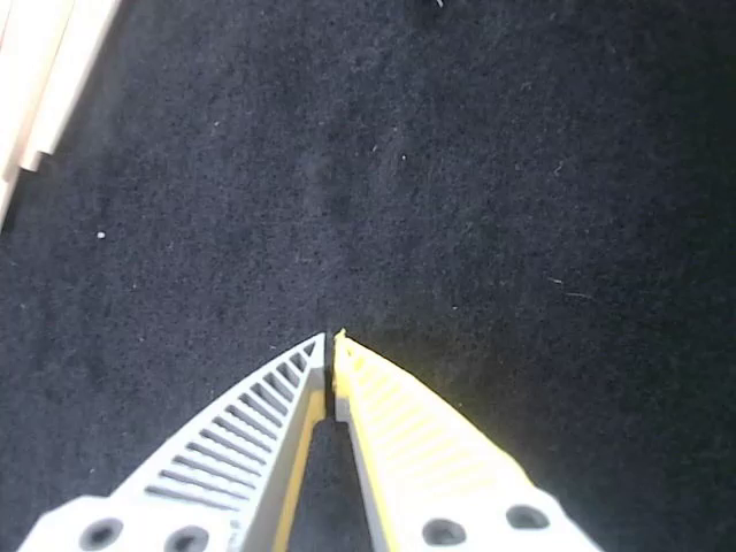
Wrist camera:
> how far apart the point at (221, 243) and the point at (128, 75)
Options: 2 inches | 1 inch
2 inches
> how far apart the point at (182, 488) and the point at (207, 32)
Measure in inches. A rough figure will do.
5 inches
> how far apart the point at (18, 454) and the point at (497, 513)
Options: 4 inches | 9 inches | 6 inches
6 inches
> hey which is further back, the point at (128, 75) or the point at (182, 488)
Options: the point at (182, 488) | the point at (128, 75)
the point at (128, 75)
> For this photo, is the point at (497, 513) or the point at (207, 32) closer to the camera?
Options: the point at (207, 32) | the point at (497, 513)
the point at (497, 513)
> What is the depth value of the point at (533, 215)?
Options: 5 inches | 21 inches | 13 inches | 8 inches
5 inches
